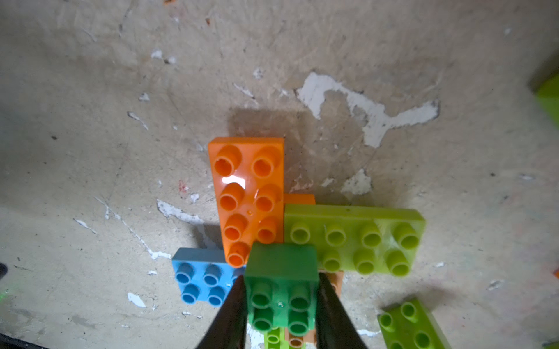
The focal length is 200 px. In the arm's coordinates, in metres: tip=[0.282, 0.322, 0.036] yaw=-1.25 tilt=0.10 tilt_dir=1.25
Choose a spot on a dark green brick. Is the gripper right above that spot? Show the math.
Dark green brick: pixel (282, 265)
Where the gripper would land: (279, 285)
Error right in the image ≈ 0.001 m
Error up in the image ≈ 0.015 m
Image right, in the arm's axes = (cos(yaw), sin(yaw)) = (cos(-1.25), sin(-1.25)) = (0.315, -0.949)
Image up, in the arm's axes = (-sin(yaw), cos(yaw)) = (0.949, 0.315)
Move = error right · image right + error up · image up = 0.001 · (0.315, -0.949) + 0.015 · (0.949, 0.315) = (0.015, 0.004) m
Goal = tip + move = (0.282, 0.322) + (0.015, 0.004) = (0.297, 0.326) m
Length of the move = √(0.015² + 0.004²) = 0.016 m
Lined up (within 0.02 m)? 0.016 < 0.02, so yes
